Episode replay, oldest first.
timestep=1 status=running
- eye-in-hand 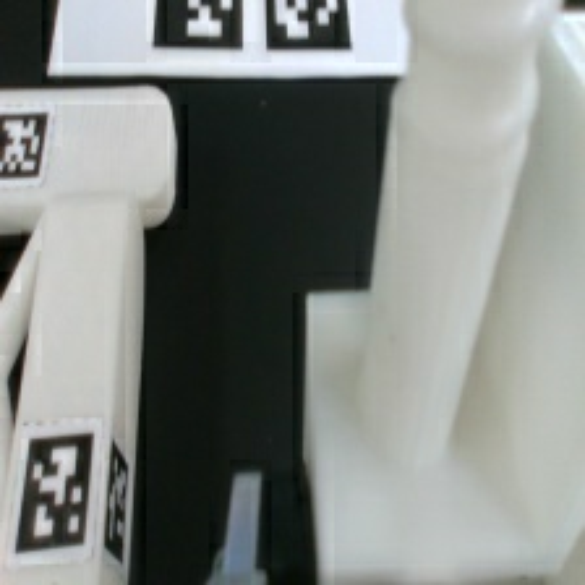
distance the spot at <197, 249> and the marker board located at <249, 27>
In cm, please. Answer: around 8.6 centimeters
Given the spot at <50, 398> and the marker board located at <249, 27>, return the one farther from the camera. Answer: the marker board located at <249, 27>
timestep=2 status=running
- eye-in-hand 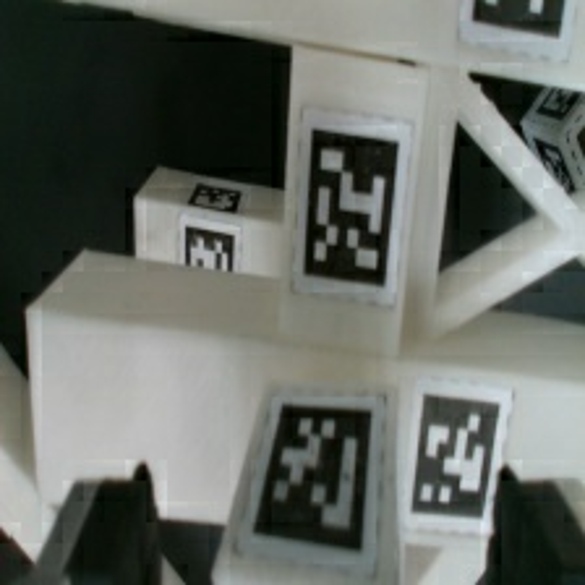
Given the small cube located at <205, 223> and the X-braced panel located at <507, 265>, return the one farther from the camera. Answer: the small cube
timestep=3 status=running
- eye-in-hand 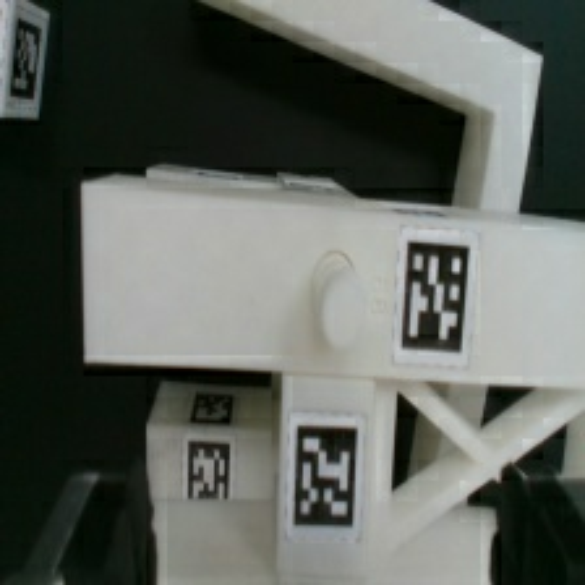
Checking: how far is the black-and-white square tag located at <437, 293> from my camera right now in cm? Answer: around 13.2 centimeters
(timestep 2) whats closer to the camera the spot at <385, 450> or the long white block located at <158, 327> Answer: the spot at <385, 450>
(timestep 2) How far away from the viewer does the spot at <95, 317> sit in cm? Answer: around 10.3 centimeters
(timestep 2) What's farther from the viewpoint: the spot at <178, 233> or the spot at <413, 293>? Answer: the spot at <178, 233>
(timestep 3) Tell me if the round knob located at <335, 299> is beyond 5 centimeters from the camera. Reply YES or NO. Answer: YES
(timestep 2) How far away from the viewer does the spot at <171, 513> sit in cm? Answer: around 11.1 centimeters
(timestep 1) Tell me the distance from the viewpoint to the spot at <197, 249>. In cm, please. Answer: around 19.0 centimeters
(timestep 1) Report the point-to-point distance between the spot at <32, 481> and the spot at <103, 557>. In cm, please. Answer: around 2.6 centimeters
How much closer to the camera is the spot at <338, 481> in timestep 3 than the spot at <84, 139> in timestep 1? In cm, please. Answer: 3.8 centimeters
